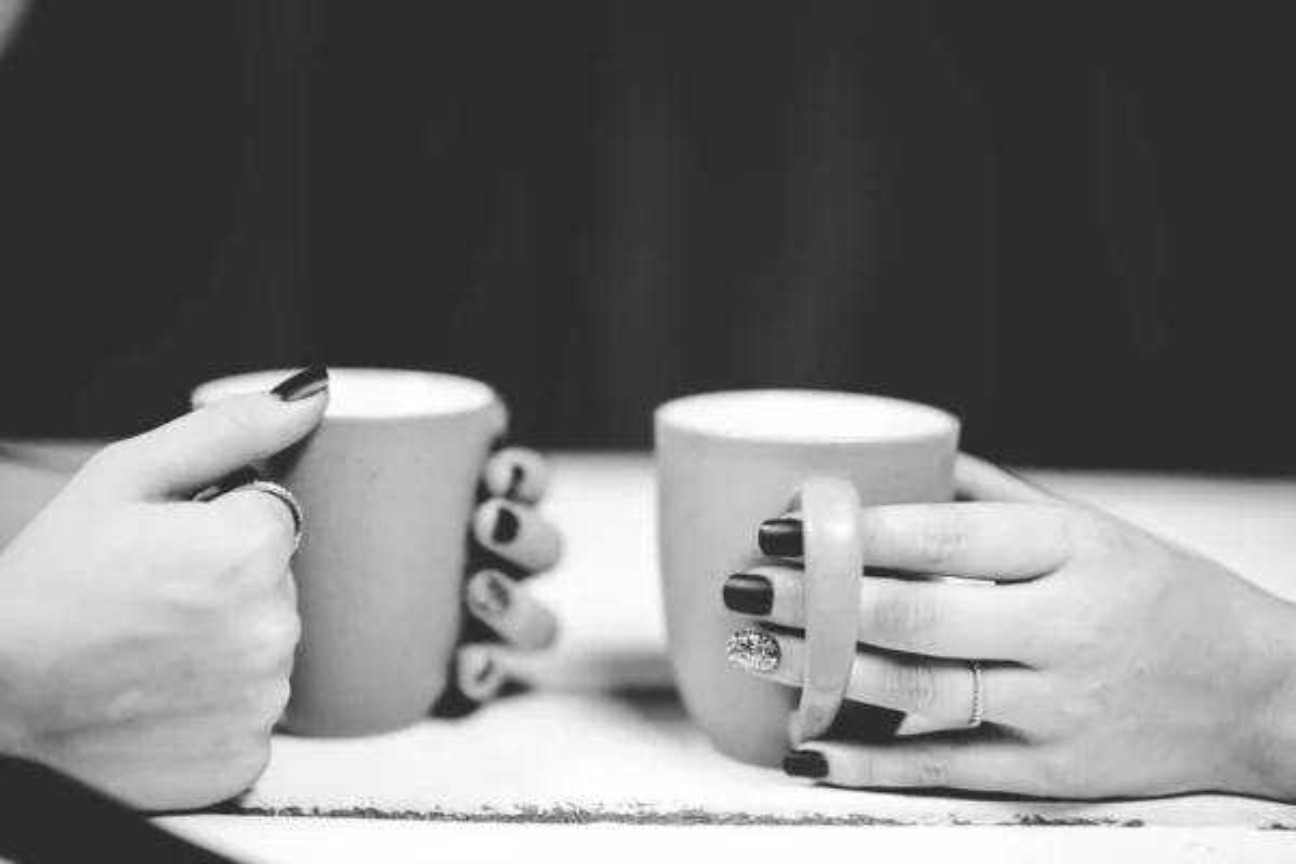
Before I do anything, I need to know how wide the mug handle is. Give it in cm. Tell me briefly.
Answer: Close to 1.4 centimetres.
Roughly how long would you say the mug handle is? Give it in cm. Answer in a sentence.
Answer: I make the mug handle about 6.5 centimetres.
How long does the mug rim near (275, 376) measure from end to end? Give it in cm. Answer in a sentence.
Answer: It's 9.3 centimetres long.
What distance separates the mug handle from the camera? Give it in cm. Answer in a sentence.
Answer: I'd estimate 43.6 centimetres.
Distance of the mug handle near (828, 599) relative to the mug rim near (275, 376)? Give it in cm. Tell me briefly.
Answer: Close to 18.8 centimetres.
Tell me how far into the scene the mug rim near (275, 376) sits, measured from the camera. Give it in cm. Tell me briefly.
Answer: 52.0 centimetres, roughly.
